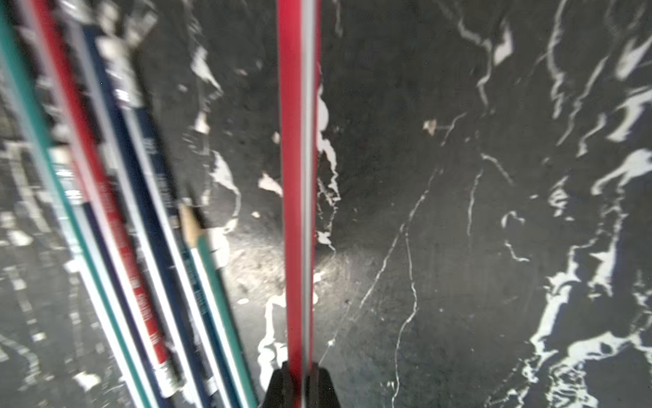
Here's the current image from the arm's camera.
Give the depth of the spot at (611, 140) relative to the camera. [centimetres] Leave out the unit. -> 11.4
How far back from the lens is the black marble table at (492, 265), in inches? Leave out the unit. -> 5.0
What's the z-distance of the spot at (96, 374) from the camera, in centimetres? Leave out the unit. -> 13.9
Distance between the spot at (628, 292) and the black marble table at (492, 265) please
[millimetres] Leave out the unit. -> 60
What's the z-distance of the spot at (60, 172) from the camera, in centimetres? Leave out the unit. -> 10.1
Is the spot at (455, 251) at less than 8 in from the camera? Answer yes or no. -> yes
